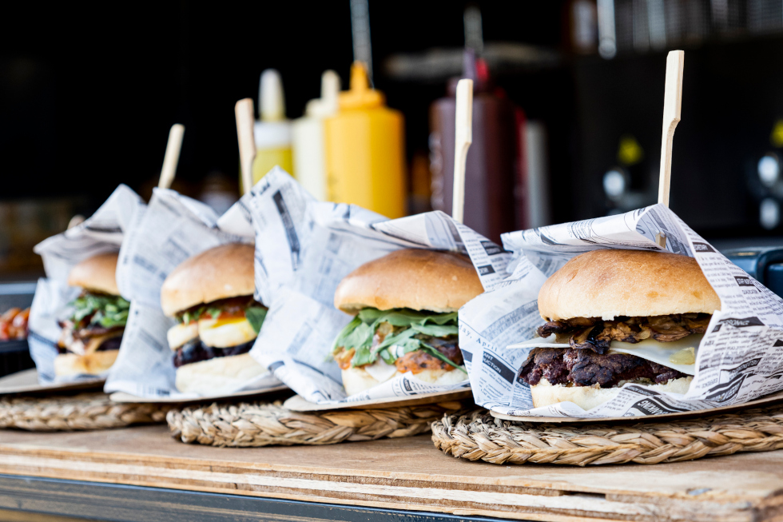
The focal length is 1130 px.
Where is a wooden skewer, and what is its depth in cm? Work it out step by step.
Position in the image: (669, 125)
Endpoints: (658, 245), (676, 50)
Size in pixels = √((676 - 658)² + (245 - 50)²) = 196 px
Physical size ≈ 11.2 cm
Distance from the camera = focal length × physical size / size in pixels = 1130 × 11.2 / 196 = 64.6 cm
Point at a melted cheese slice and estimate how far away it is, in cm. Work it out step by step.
Position in the image: (636, 349)
Endpoints: (506, 346), (697, 352)
Size in pixels = √((697 - 506)² + (352 - 346)²) = 191 px
Physical size ≈ 10.8 cm
Distance from the camera = focal length × physical size / size in pixels = 1130 × 10.8 / 191 = 63.9 cm
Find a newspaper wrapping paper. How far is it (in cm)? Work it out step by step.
Position in the image: (319, 277)
Endpoints: (252, 349), (446, 215)
Size in pixels = √((446 - 252)² + (349 - 215)²) = 236 px
Physical size ≈ 16.9 cm
Distance from the camera = focal length × physical size / size in pixels = 1130 × 16.9 / 236 = 80.9 cm
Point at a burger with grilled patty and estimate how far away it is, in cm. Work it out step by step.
Position in the image: (618, 326)
Endpoints: (519, 376), (708, 283)
Size in pixels = √((708 - 519)² + (376 - 283)²) = 211 px
Physical size ≈ 12.0 cm
Distance from the camera = focal length × physical size / size in pixels = 1130 × 12.0 / 211 = 64.3 cm
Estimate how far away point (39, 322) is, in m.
0.99
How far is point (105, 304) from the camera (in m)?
0.95
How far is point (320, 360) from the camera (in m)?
0.81
